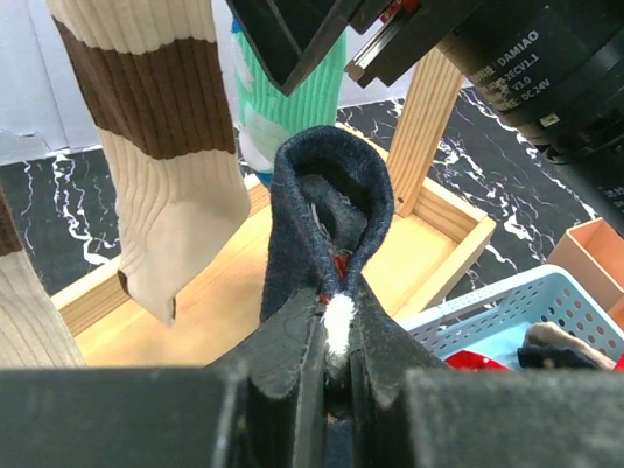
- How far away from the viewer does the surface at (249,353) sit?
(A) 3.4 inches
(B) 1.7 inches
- A
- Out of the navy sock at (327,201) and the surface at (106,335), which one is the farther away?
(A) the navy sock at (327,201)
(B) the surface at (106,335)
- B
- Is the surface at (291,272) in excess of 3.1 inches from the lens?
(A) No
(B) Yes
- B
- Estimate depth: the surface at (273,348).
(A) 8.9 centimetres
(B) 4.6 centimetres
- A
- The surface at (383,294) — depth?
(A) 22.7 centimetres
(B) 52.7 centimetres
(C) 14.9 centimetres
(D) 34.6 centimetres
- B
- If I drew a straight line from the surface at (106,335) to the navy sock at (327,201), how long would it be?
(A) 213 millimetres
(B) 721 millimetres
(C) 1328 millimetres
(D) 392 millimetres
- D
